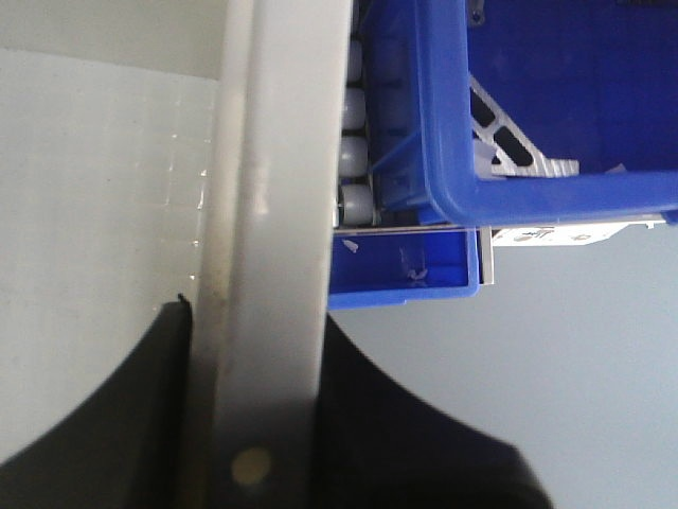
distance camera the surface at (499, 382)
about 1027 mm
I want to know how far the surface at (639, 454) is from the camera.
about 1001 mm
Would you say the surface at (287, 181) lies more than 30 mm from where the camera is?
yes
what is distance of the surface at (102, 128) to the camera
about 294 mm
